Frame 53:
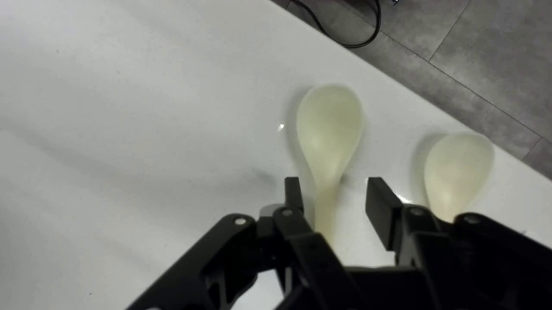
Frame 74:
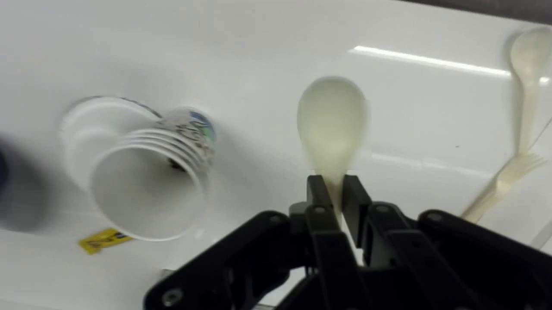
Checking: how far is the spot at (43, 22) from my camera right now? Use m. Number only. 0.332
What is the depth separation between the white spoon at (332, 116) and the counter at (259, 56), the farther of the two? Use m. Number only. 0.151
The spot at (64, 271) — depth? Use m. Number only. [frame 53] 0.211
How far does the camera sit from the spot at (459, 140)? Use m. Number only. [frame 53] 0.173
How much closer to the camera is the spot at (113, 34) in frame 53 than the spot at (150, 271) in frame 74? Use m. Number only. 0.341
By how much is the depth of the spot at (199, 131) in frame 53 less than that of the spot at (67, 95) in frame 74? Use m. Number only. 0.188
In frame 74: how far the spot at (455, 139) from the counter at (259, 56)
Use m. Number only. 0.235
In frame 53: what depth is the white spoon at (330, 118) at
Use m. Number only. 0.173
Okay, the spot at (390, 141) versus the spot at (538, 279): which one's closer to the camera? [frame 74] spot at (538, 279)
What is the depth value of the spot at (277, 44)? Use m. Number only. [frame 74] 0.322
